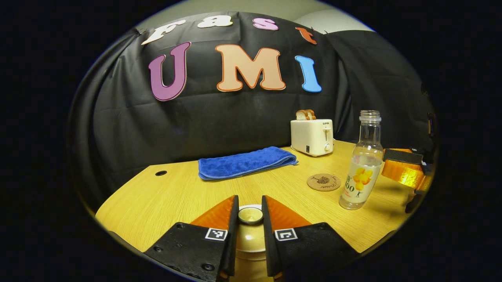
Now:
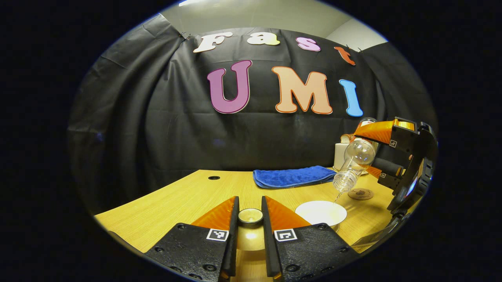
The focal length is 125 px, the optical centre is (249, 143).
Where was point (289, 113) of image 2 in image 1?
[234, 92]
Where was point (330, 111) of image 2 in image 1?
[283, 86]
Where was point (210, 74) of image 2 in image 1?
[151, 63]
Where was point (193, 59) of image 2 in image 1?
[140, 51]
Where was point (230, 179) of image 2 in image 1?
[176, 173]
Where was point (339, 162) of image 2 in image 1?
[296, 141]
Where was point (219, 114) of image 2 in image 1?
[159, 102]
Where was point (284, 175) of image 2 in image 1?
[230, 162]
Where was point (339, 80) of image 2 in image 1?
[295, 57]
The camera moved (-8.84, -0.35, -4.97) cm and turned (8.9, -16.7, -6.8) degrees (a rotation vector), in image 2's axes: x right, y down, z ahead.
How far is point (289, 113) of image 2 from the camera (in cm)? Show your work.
Same point in image 1: (234, 92)
Lens distortion: too large to triangulate
Depth by eye ≈ 59.3 cm
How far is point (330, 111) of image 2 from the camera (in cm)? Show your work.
Same point in image 1: (283, 86)
Lens distortion: too large to triangulate
Depth by eye ≈ 57.0 cm
